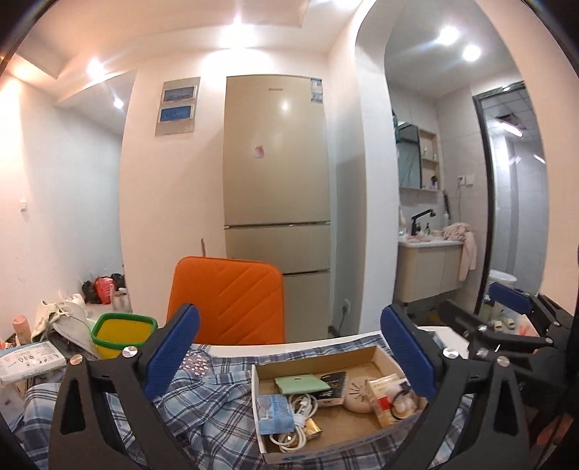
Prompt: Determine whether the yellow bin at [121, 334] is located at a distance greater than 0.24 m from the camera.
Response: Yes

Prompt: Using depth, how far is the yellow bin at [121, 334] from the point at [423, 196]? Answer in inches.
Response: 87.2 in

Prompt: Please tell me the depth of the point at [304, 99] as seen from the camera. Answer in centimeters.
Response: 99.4 cm

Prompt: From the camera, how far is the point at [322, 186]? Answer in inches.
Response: 42.2 in

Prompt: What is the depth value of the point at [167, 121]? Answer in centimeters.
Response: 131.6 cm

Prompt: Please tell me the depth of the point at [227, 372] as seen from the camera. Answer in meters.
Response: 0.356 m

